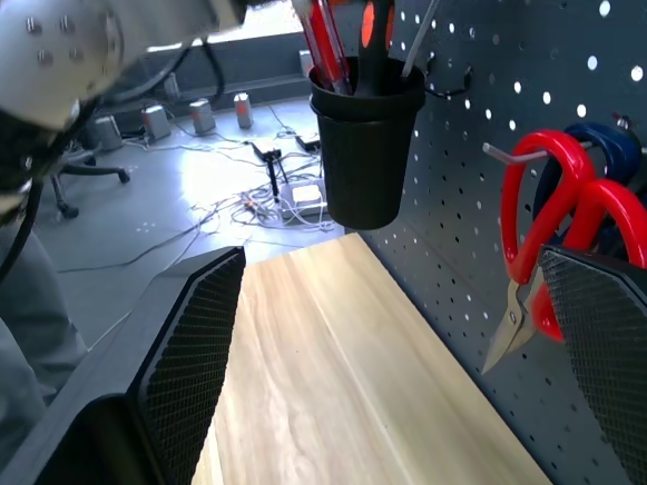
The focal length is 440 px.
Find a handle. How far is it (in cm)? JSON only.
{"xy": [376, 43], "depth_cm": 27.1}
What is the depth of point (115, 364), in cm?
6.0
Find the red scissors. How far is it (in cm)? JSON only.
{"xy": [594, 197], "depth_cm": 15.3}
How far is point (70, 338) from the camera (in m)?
1.06
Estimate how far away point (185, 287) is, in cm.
7.6
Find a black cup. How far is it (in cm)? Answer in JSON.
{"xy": [354, 127], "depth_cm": 28.2}
